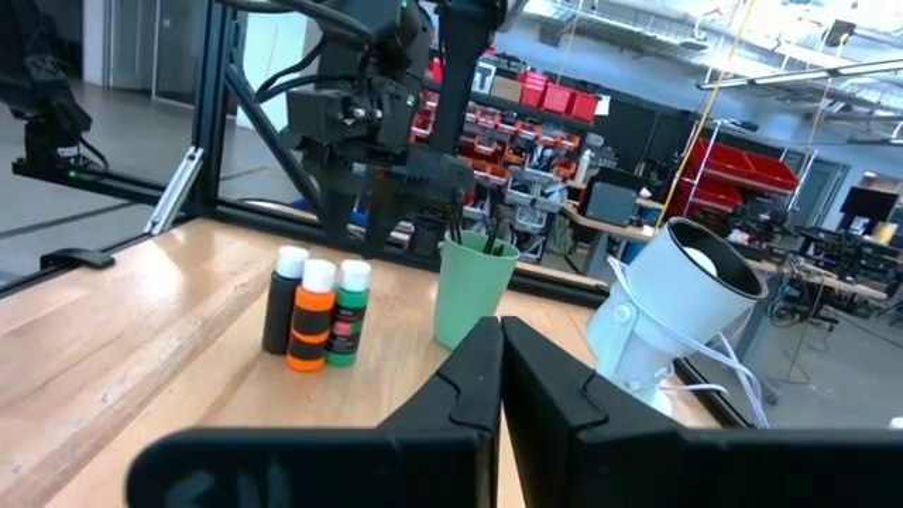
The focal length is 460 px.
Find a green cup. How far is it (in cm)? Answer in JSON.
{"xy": [474, 291], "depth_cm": 48.7}
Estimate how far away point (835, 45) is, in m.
4.023
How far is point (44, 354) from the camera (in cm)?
35.3
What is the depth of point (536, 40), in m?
4.477
